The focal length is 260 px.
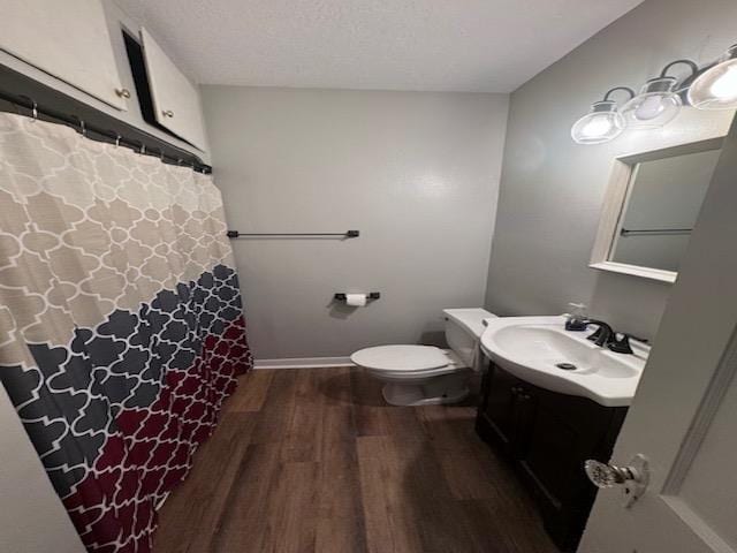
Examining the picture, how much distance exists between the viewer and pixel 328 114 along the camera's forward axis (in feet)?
5.76

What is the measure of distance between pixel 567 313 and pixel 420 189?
1214 mm

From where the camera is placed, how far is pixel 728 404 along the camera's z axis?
352 millimetres

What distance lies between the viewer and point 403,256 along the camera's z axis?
2.05 m

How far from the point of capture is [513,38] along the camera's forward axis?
1241mm

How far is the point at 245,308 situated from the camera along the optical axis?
6.84 feet

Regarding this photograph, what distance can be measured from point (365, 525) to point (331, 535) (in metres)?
0.15

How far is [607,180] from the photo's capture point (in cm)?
116

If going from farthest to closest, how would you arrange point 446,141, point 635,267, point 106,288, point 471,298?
point 471,298 > point 446,141 > point 635,267 > point 106,288

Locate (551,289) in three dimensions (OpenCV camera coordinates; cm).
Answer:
(106, 8, 148)

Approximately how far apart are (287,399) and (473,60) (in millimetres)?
2461

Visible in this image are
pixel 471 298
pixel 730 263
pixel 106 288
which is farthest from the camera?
pixel 471 298

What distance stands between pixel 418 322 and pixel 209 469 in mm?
1669

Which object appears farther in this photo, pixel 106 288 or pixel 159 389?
pixel 159 389

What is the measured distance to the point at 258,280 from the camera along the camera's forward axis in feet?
6.64

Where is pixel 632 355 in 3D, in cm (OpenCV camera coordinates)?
(102, 31, 99)

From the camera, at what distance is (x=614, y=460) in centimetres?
53

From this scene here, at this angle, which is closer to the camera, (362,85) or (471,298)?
(362,85)

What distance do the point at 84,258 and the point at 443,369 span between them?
1.81 m

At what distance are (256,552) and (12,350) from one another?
1116 millimetres

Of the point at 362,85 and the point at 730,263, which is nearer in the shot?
the point at 730,263

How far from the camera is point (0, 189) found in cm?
65

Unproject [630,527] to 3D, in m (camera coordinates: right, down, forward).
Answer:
(0.49, 0.47, 0.48)
